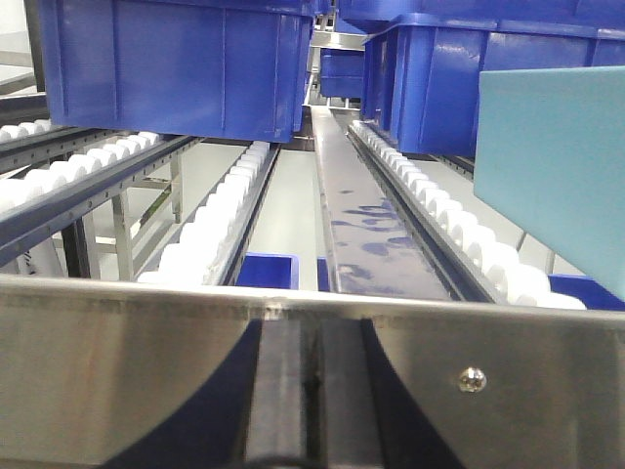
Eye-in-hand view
What's the camera depth reading for the point at column 502, row 172? A rough figure will do. Tell me briefly.
16 inches.

What's the camera depth reading for the white roller lanes at column 220, row 216? A rough figure will do. Tell me briefly.
13 inches.

What's the camera depth reading for the point at column 44, row 179? A rough figure will do. Tell me briefly.
15 inches.

What's the camera depth reading for the flat steel divider at column 366, row 225? A rough figure will do. Tell me briefly.
12 inches.

What's the camera depth reading for the pale bin at column 557, row 176? A rough figure will do. Tell me briefly.
12 inches.

What's the camera depth reading for the point at column 193, row 306? A rough figure will do. Tell me briefly.
6 inches.

